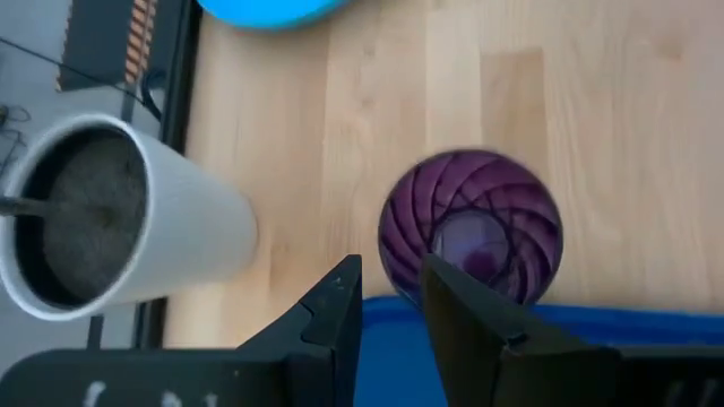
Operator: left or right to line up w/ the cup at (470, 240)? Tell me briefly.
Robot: To center on the cup at (470, 240), the arm must translate right.
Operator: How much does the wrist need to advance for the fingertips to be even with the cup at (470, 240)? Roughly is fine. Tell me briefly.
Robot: The gripper's remaining advance to be level with the cup at (470, 240) is 0.05 m.
